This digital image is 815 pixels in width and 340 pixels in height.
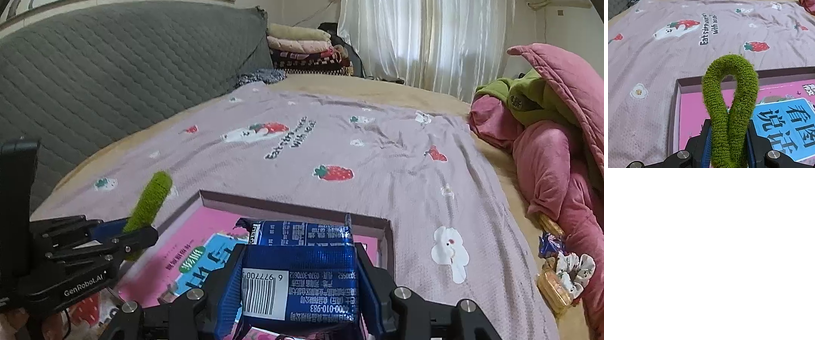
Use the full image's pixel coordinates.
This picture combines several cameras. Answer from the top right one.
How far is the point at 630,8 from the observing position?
91.7 centimetres

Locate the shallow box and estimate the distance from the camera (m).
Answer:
(784, 71), 0.293 m

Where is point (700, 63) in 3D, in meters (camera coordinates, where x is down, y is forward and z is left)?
(-0.045, 0.359, 0.025)

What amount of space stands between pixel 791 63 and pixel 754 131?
321 millimetres

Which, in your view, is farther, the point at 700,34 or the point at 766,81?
the point at 700,34

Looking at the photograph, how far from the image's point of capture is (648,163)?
188 mm

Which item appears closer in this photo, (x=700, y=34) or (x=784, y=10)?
(x=700, y=34)

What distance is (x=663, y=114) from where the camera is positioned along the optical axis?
0.25 metres

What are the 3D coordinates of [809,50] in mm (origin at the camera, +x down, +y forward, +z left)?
(-102, 402, -290)

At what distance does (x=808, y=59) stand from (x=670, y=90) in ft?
1.15

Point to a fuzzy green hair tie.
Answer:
(730,112)

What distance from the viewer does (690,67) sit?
1.144ft

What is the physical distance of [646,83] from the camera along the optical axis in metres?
0.30

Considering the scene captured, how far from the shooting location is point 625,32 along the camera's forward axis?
500 millimetres

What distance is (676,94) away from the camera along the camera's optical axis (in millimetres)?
261

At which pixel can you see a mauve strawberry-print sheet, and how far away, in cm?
(630, 73), 32.2 cm

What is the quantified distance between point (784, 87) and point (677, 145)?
220 millimetres

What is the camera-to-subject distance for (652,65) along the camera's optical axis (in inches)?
13.65

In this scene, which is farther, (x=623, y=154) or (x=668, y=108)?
(x=668, y=108)

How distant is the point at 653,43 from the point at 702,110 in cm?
27.7
